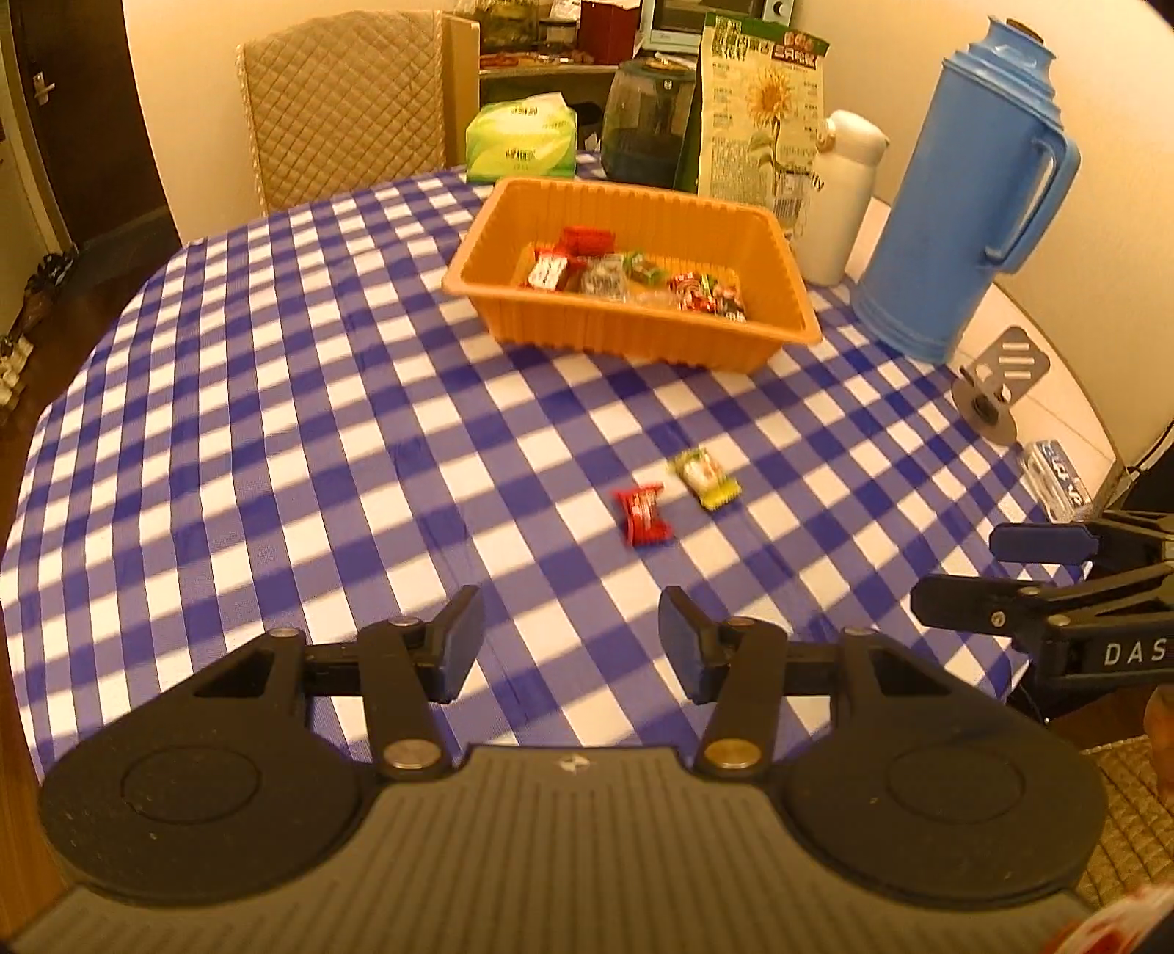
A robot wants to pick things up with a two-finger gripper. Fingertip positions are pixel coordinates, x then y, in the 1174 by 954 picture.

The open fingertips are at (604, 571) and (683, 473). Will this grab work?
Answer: No

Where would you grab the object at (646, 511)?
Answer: [[606, 522], [677, 512]]

